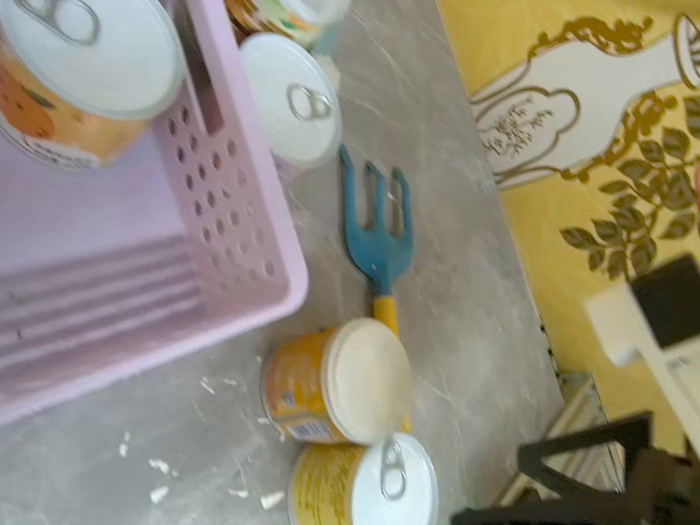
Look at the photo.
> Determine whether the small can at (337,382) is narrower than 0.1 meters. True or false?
true
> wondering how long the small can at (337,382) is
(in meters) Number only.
0.092
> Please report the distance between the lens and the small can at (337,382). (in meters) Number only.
0.269
